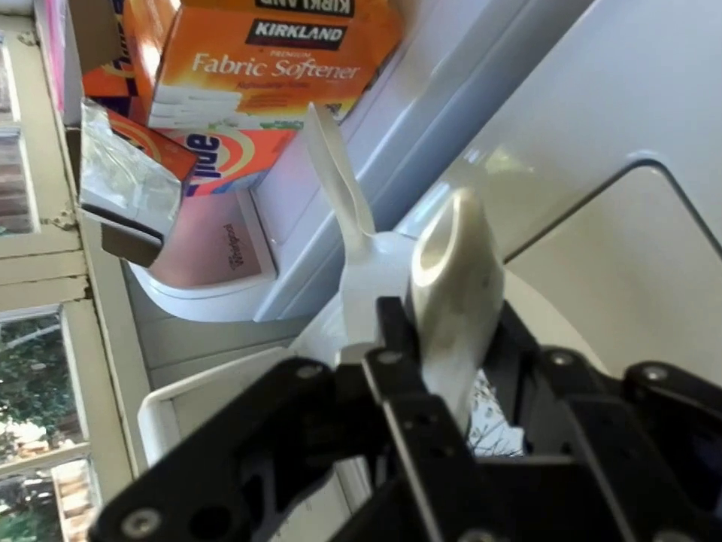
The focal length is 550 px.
- What depth would a depth sensor at the camera report for the surface at [223, 186]? Reply in plain English.
- 27.2 in.
- Estimate the distance from the camera to the handle at [459, 260]. Reply in plain English.
- The depth is 5.7 in.
- depth from camera for the surface at [192, 61]
Reply in plain English.
- About 15.2 in.
- Find the distance between the surface at [555, 62] and the camera. Reply in plain English.
- Approximately 13.3 in.
- Distance, the surface at [47, 203] to the surface at [192, 61]? Reply in plain English.
- I get 30.0 in.
- Need depth of the surface at [47, 203] from the camera. Reply in plain English.
- It's 39.1 in away.
- The surface at [586, 91] or the surface at [167, 65]: which one is nearer the camera? Reply in plain English.
- The surface at [586, 91] is in front.
